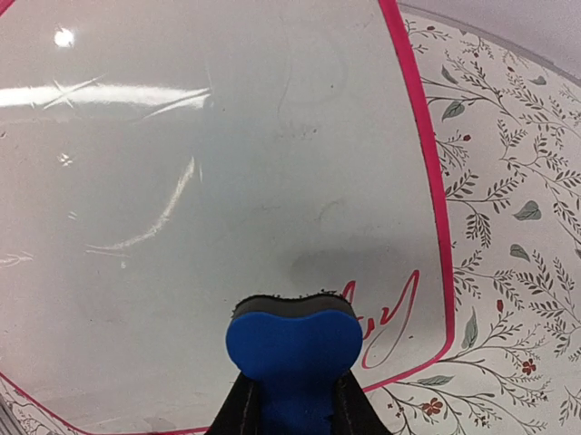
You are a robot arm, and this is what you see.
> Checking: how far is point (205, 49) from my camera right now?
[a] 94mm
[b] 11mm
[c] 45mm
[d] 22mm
[a] 94mm
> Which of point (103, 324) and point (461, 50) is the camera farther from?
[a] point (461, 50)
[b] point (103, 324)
[a] point (461, 50)
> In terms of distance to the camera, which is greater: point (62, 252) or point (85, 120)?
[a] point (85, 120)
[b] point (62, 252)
[b] point (62, 252)
